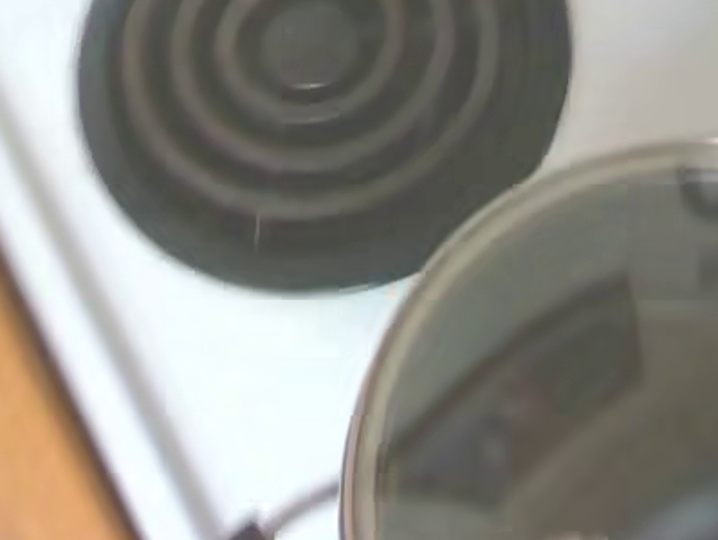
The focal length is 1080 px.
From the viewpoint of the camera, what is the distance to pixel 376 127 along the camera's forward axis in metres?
0.411

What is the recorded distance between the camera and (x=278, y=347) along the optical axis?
0.399 m

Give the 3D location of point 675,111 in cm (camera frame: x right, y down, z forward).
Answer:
(12.1, -6.1, 40.8)

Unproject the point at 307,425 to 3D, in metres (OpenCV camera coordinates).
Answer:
(-0.019, 0.056, 0.391)

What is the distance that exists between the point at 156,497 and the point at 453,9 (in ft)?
0.702

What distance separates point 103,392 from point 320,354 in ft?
0.261

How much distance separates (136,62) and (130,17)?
20mm

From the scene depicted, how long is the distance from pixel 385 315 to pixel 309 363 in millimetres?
33

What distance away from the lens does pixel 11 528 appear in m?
0.389

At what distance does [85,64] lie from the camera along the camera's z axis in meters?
0.433

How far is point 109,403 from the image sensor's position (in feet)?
1.303

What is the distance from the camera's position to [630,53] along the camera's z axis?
0.416 meters

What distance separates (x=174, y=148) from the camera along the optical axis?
41.7cm

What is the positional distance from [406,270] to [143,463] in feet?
0.383

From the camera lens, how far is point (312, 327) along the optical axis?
1.311ft

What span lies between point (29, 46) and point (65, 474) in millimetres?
170

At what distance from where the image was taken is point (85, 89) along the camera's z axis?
43.0 cm

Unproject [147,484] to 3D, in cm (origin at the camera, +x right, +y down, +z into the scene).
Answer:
(-7.5, 7.6, 38.8)
